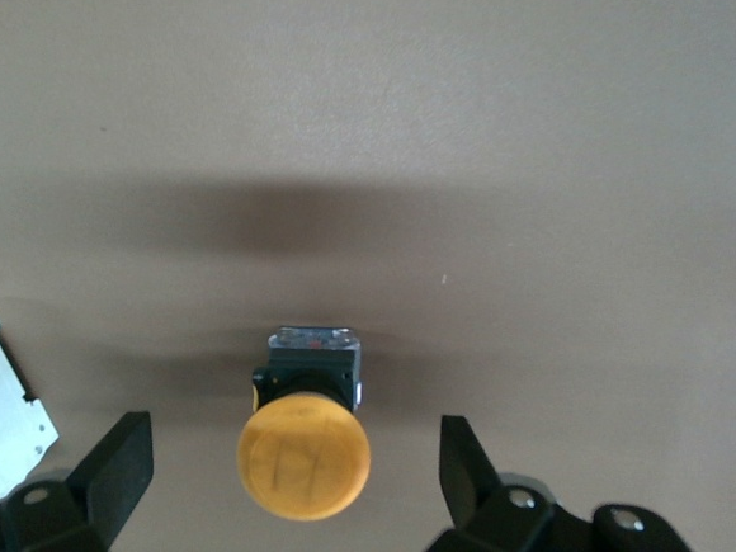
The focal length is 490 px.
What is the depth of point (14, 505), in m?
0.100
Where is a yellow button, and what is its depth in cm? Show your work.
Position in the image: (302, 449)
Edge pixels: (237, 457), (369, 457)
Size in pixels = 369 - 237 = 132 px
Real size ≈ 3.7 cm
Depth = focal length * real size / size in pixels = 490 * 3.7 / 132 = 13.7 cm
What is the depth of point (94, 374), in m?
0.214
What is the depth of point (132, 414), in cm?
14.2
